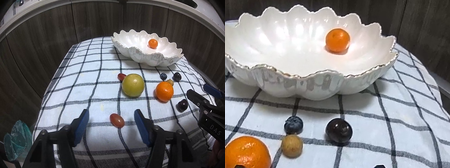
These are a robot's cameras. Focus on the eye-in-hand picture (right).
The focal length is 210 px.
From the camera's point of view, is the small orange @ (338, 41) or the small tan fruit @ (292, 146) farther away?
The small orange.
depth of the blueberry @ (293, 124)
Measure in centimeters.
22.5 cm.
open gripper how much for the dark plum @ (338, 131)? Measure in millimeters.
29 mm.
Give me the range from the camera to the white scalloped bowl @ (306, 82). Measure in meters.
0.210 m.
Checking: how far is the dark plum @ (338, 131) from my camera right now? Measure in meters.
0.212 m.
